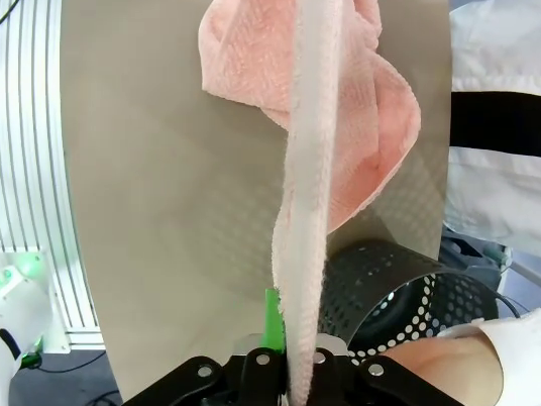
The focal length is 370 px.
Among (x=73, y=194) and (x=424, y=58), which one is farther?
(x=424, y=58)

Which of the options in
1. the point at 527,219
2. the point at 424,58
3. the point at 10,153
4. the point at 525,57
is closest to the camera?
the point at 525,57

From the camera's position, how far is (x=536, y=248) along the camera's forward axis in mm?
453

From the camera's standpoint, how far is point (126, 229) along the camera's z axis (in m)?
0.50

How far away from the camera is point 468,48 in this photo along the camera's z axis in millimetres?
489

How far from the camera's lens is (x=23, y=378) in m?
1.53

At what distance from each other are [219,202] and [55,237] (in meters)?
0.36

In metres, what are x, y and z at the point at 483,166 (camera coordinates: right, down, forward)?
(0.333, -0.061, 0.500)

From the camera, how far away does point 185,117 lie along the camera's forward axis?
47.9cm

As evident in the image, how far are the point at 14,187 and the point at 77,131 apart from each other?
261mm

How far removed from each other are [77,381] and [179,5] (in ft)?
6.24

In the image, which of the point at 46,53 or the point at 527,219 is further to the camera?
the point at 46,53

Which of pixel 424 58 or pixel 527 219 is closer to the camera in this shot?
pixel 527 219

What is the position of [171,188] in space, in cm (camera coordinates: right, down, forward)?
(-14.0, -2.1, 49.9)

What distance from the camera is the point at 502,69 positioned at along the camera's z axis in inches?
16.76

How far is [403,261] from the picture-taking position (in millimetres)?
430

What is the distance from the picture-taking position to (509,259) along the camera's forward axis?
1706mm

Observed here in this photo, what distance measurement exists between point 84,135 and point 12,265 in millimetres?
366

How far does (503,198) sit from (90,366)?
6.206 feet

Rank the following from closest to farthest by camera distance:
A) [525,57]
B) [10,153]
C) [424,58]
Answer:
[525,57]
[424,58]
[10,153]

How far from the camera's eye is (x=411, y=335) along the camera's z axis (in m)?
0.57

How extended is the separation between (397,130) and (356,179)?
0.302 ft

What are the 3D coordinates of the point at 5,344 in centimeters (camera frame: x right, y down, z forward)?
(-43.8, 22.7, 45.2)
